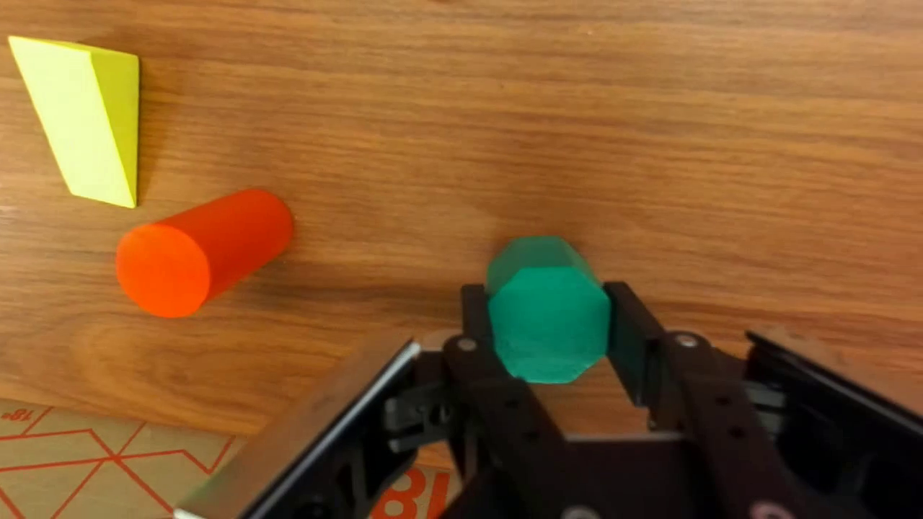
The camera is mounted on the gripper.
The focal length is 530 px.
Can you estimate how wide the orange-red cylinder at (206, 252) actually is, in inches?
About 1.2 inches, judging by the image.

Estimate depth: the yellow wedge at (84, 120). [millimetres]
Estimated at 203 millimetres.

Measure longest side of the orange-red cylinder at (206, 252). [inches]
My estimate is 2.8 inches.

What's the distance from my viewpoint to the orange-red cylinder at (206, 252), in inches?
Estimated at 6.5 inches.

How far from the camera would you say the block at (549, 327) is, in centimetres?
Close to 16.2 centimetres.

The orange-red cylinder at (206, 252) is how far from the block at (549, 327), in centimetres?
Around 10.8 centimetres.

